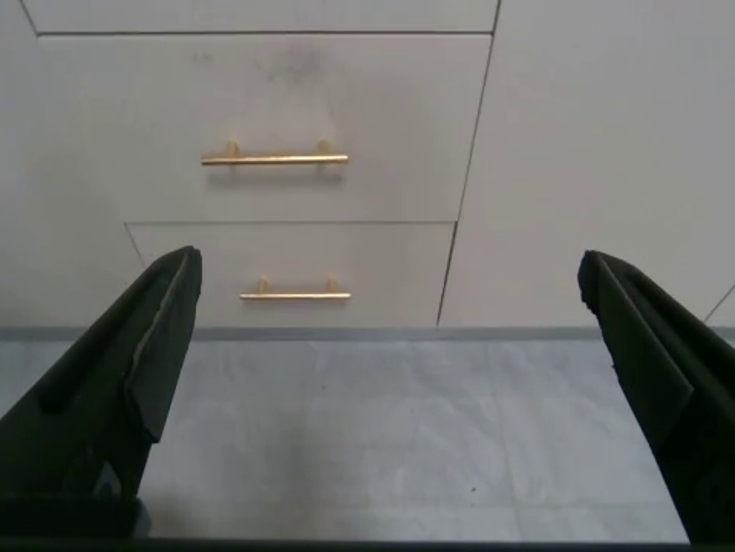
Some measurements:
So how far away from us is point (503, 100) in this picture, in inches? A rough figure will do.
Answer: 19 inches
Identify the one closer to the camera: point (311, 69) or point (472, 252).
Answer: point (311, 69)
Can you tell how far point (392, 336) is from the camera, in inches? A rough figure will do.
Answer: 33 inches
How far off is point (414, 118) from whoever took this picture, in inches? A rough figure will do.
Answer: 19 inches
Camera-wise, point (167, 207) or point (161, 500), which is closer?
Answer: point (167, 207)
Distance, point (311, 69) to point (167, 207), in inches? A rough figure will do.
Answer: 9 inches
Distance, point (472, 252) to point (392, 336), in inches? A rough figure will do.
Answer: 10 inches
Compute the norm of the vector from point (161, 500) to point (414, 118). (Unit: inches) A rough figure will do.
Answer: 23 inches
